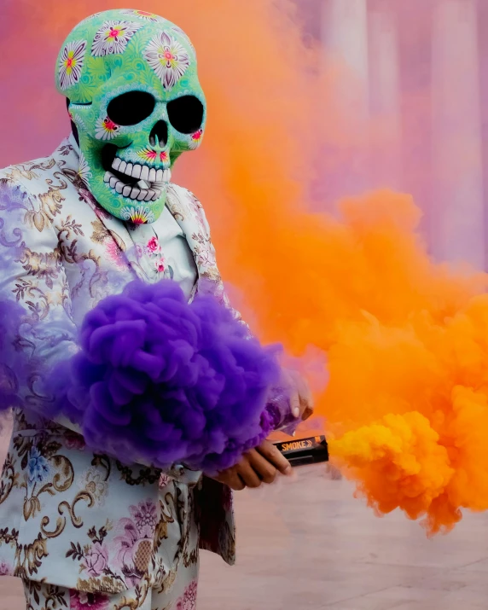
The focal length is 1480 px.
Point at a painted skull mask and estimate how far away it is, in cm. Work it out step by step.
Location: (131, 107)
Edges: (126, 9), (138, 223)
Size in the image = √((138 - 126)² + (223 - 9)²) = 214 px
Physical size ≈ 36.0 cm
Distance = focal length × physical size / size in the image = 1480 × 36.0 / 214 = 249.0 cm
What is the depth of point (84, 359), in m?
2.194
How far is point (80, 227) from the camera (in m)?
2.409
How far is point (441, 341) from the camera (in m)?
2.953
